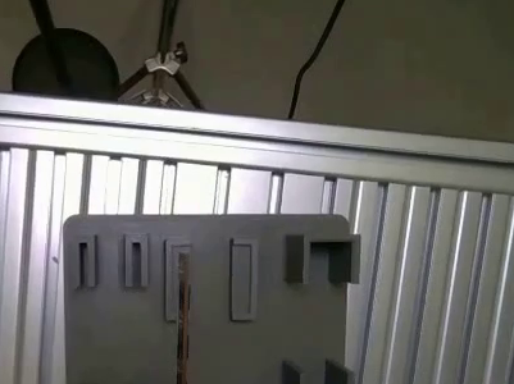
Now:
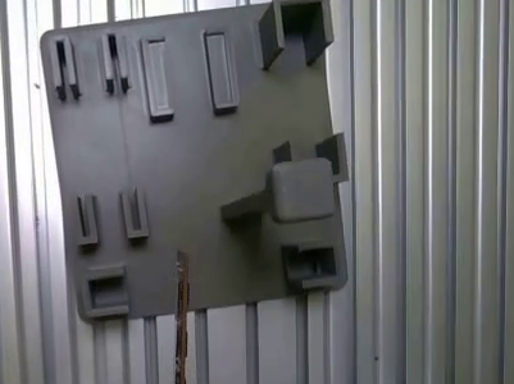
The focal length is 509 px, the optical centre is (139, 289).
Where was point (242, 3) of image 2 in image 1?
[273, 211]
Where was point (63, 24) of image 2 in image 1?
[89, 208]
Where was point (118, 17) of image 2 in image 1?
[146, 209]
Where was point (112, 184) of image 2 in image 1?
[118, 376]
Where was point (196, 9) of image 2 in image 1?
[226, 211]
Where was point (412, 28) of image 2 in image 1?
[439, 253]
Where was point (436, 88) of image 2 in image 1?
[454, 315]
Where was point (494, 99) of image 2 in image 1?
[509, 332]
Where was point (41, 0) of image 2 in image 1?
[70, 176]
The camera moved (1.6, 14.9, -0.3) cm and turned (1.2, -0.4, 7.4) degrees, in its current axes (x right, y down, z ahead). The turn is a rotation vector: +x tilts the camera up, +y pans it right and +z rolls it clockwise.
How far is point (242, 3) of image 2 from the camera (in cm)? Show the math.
In image 1: (273, 211)
Lens distortion: small
Without the rotation = (273, 211) rotated by (-1.2, 0.4, -7.4) degrees = (266, 205)
Parallax in y = 205 - 3 = 202 px
Pixels from centre = 205 - 289 = -84 px
Depth = (focal length * move down - pixels from centre * move ahead) / parallax = (509 * 14.9 - (-84) * (-0.3)) / 202 = (7584.1 - 25.2) / 202 = 7558.9 / 202 = 37.4 cm
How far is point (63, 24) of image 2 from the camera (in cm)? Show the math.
In image 1: (89, 208)
Lens distortion: small
Without the rotation = (89, 208) rotated by (-1.2, 0.4, -7.4) degrees = (83, 226)
Parallax in y = 226 - 24 = 202 px
Pixels from centre = 226 - 289 = -63 px
Depth = (focal length * move down - pixels from centre * move ahead) / parallax = (509 * 14.9 - (-63) * (-0.3)) / 202 = (7584.1 - 18.9) / 202 = 7565.2 / 202 = 37.5 cm
